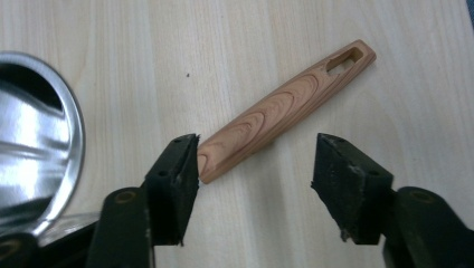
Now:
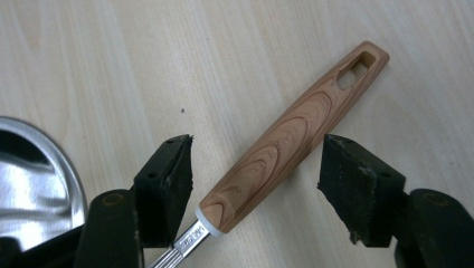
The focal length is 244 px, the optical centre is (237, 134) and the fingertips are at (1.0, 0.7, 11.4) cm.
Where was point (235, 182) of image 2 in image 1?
[221, 139]
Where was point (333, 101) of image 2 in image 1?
[320, 83]
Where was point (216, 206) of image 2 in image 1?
[201, 157]
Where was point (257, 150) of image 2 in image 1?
[246, 115]
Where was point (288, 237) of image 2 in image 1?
[260, 202]
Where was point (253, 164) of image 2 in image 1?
[240, 126]
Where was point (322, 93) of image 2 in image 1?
[312, 75]
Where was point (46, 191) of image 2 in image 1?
[50, 132]
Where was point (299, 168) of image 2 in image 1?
[279, 138]
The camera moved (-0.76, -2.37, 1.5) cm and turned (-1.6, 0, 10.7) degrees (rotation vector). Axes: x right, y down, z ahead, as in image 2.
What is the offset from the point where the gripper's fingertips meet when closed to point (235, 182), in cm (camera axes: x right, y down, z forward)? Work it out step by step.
Same point in image 1: (221, 139)
Lens distortion: small
Without the rotation = (221, 139) rotated by (1.6, 0, -10.7) degrees = (222, 135)
Shift in y = 135 - 182 = -47 px
Pixels from centre = 135 - 134 = 1 px
Depth = (focal length * move down - pixels from centre * move ahead) / shift = (244 * (-2.37) - 1 * 1.5) / (-47) = (-578.28 - 1.5) / (-47) = -579.78 / (-47) = 12.3 cm
Right of the camera = (x - centre x) * depth / focal length = (235 - 237) * 12.3 / 244 = -0.1 cm
Down from the camera = (y - centre y) * depth / focal length = (182 - 134) * 12.3 / 244 = 2.4 cm
Offset = (right, down, depth) - fingertips = (-0.1, 2.4, 12.3) - (1.0, 0.7, 11.4) = (-1.1, 1.7, 0.9) cm
Between the fingers? no
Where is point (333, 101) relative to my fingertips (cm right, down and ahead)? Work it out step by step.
Same point in image 1: (320, 83)
Lens distortion: small
Without the rotation = (320, 83) rotated by (1.6, 0, -10.7) degrees = (309, 61)
Shift in y = 61 - 101 = -40 px
Pixels from centre = 61 - 134 = -73 px
Depth = (focal length * move down - pixels from centre * move ahead) / shift = (244 * (-2.37) - (-73) * 1.5) / (-40) = (-578.28 - (-109.5)) / (-40) = -468.78 / (-40) = 11.7 cm
Right of the camera = (x - centre x) * depth / focal length = (333 - 237) * 11.7 / 244 = 4.6 cm
Down from the camera = (y - centre y) * depth / focal length = (101 - 134) * 11.7 / 244 = -1.6 cm
Offset = (right, down, depth) - fingertips = (4.6, -1.6, 11.7) - (1.0, 0.7, 11.4) = (3.6, -2.3, 0.3) cm
Between the fingers? no
